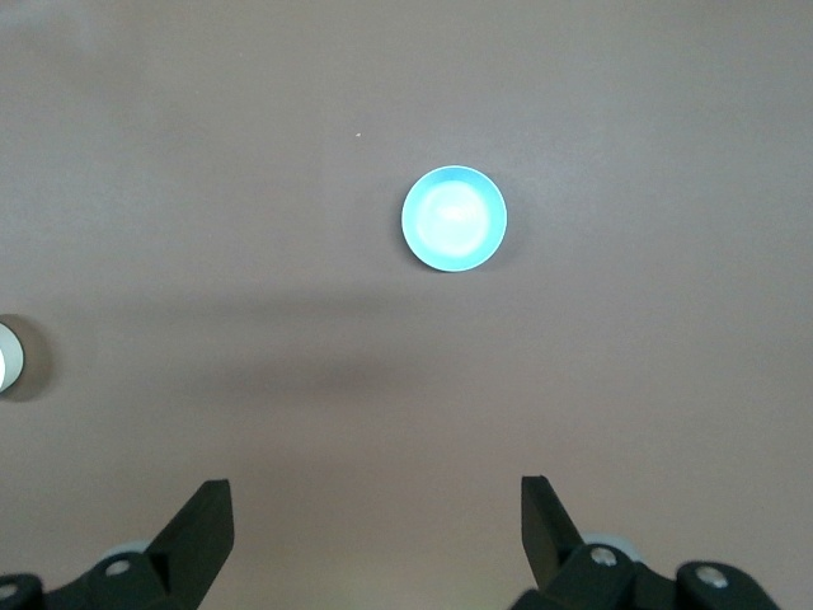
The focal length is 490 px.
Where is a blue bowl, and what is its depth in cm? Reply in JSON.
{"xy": [455, 217], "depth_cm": 59.5}
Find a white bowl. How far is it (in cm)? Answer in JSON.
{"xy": [6, 359], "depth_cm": 61.2}
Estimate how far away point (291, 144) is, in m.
0.59
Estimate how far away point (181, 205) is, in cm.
61.2
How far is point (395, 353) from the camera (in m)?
0.63
